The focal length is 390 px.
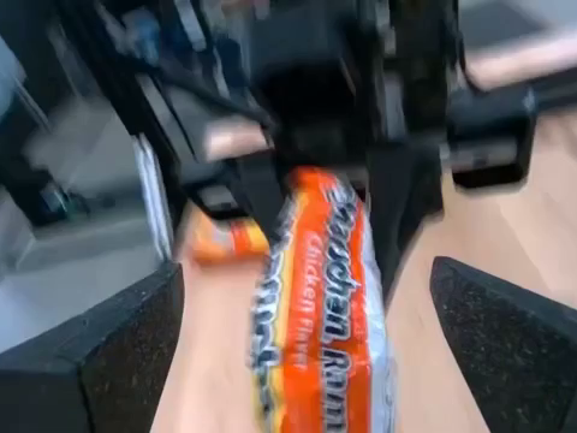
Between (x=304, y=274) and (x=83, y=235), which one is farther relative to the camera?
(x=83, y=235)

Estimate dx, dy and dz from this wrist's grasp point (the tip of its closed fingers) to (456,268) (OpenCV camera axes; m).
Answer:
(0.036, -0.006, -0.010)

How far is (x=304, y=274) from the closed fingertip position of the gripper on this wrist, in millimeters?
18

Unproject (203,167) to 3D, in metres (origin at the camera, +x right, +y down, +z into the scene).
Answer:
(-0.053, -0.031, 0.244)

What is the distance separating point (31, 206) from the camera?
576 millimetres

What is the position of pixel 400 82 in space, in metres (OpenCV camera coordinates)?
(0.054, -0.065, 0.191)

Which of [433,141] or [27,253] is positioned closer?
[433,141]

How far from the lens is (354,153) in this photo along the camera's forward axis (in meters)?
0.205

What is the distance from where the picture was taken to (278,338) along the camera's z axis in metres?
0.117

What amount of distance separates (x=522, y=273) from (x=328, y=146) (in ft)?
0.806

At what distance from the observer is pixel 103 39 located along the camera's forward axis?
0.421 meters

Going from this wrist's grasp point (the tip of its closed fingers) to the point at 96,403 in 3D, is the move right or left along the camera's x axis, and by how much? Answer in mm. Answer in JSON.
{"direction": "left", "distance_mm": 36}

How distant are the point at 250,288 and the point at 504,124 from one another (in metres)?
0.300

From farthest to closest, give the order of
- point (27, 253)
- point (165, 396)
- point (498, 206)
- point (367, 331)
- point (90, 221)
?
1. point (27, 253)
2. point (90, 221)
3. point (498, 206)
4. point (165, 396)
5. point (367, 331)

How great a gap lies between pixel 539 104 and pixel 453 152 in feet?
1.233

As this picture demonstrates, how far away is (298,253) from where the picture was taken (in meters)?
0.132

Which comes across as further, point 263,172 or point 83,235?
point 83,235

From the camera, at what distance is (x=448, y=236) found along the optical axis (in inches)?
15.71

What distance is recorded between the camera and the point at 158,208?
505mm

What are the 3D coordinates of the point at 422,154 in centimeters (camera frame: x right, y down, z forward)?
(6.5, -3.0, 19.4)

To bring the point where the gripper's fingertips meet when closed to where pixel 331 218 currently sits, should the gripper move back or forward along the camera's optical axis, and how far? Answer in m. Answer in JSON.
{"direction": "forward", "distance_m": 0.033}

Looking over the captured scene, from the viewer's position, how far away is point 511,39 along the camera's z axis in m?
0.642

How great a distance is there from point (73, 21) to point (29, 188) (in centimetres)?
27.1

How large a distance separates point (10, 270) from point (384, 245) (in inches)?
93.56

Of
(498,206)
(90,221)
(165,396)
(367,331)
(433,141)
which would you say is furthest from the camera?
(90,221)

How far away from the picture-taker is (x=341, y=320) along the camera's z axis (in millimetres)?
120
